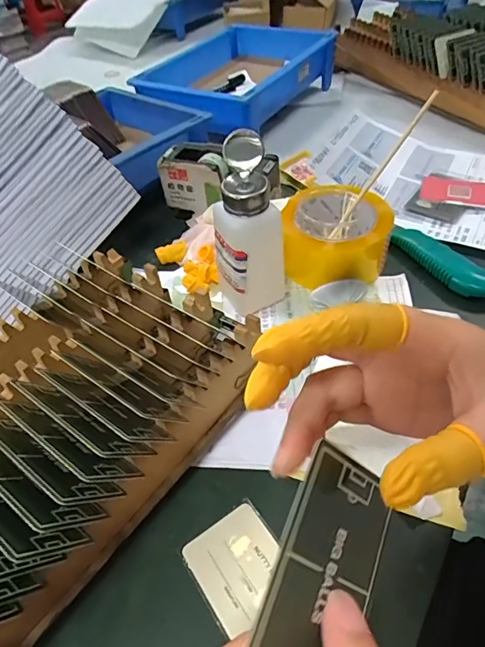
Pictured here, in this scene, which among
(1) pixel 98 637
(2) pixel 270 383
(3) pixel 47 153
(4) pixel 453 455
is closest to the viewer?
(4) pixel 453 455

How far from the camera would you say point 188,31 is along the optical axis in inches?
40.77

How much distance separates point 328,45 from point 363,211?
0.410 m

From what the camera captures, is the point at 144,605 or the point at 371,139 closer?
the point at 144,605

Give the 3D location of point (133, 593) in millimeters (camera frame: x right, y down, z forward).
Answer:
(-67, 166, 275)

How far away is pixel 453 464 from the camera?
16.3 cm

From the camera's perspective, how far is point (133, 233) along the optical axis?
588 millimetres

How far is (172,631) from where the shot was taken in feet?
0.877

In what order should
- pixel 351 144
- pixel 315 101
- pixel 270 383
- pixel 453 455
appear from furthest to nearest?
pixel 315 101 > pixel 351 144 > pixel 270 383 > pixel 453 455

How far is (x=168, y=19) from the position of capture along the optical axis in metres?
1.005

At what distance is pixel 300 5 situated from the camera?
3.040 ft

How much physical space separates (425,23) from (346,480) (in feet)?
2.686

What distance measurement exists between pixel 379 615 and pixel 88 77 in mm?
1025

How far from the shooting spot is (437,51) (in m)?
0.625

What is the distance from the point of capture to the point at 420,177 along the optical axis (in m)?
0.568

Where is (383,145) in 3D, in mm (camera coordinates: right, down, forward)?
(187, -238, 595)

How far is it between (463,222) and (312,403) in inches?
15.51

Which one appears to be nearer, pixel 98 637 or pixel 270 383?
pixel 270 383

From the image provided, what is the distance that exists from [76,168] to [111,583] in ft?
1.182

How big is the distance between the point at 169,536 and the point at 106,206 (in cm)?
32.5

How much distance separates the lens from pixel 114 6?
1.009 metres

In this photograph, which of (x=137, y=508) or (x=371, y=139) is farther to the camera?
(x=371, y=139)

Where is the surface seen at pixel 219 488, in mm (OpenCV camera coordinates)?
(-17, 118, 321)
